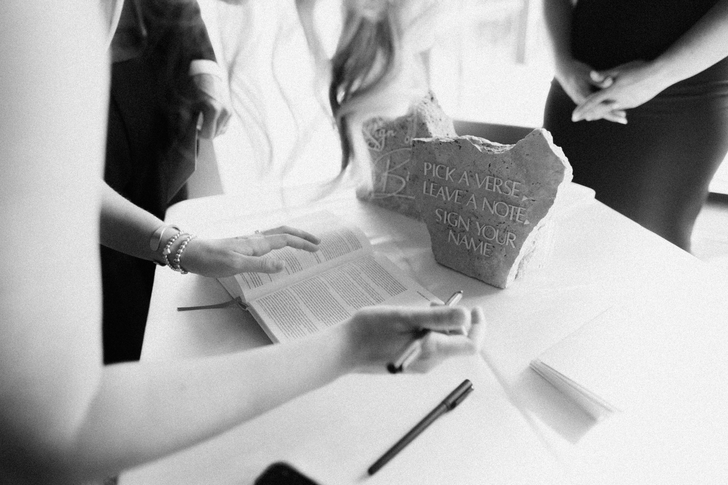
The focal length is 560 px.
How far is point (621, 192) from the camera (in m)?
1.024
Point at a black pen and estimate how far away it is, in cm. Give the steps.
Pixel: (425, 423)
Opposite edges: (368, 472), (472, 382)
Size in the image = √((472 − 368)² + (472 − 382)²) = 138 px
Physical size ≈ 12.9 cm
Depth = focal length × physical size / size in the image = 560 × 12.9 / 138 = 52.3 cm
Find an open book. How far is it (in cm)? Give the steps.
Pixel: (324, 281)
Opposite edges: (234, 297), (400, 270)
Size in the image = √((400 − 234)² + (297 − 270)²) = 168 px
Physical size ≈ 21.0 cm
Depth = focal length × physical size / size in the image = 560 × 21.0 / 168 = 70.0 cm
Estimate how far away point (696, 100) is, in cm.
90.4
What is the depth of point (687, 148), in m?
0.926
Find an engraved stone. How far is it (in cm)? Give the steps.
Pixel: (488, 201)
Opposite edges: (429, 230), (567, 161)
Size in the image = √((567 − 429)² + (230 − 161)²) = 154 px
Physical size ≈ 19.2 cm
Depth = focal length × physical size / size in the image = 560 × 19.2 / 154 = 69.8 cm
